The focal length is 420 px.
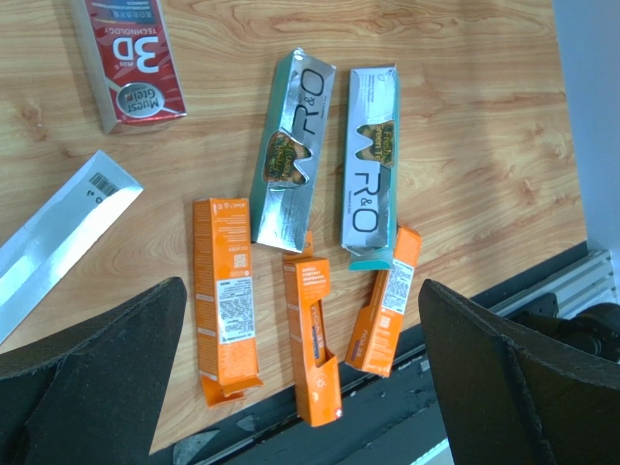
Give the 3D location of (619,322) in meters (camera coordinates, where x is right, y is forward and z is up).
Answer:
(0.371, 0.502, -0.108)

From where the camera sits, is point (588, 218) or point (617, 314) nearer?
point (617, 314)

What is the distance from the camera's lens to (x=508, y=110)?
24.65 inches

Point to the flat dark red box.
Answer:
[127, 57]

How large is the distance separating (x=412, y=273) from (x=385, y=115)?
0.566 ft

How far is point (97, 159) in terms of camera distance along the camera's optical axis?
0.924ft

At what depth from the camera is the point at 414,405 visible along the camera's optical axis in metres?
0.503

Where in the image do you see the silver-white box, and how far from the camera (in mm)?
[292,155], 384 mm

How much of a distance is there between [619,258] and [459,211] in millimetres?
423

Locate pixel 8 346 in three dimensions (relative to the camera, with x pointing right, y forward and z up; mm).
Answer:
(-220, 298, -83)

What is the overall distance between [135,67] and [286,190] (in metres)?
0.155

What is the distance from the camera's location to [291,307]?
0.405 m

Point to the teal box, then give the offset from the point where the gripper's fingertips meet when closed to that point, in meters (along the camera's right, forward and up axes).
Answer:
(368, 165), offset (0.062, 0.281, 0.089)

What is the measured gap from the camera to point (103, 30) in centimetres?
30.2

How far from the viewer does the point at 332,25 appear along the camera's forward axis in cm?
46.1

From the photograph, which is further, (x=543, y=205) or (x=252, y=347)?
(x=543, y=205)

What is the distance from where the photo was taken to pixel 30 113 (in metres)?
0.310

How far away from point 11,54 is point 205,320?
0.825 feet

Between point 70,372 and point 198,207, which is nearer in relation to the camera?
point 70,372

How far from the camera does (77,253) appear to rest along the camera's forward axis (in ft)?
0.895
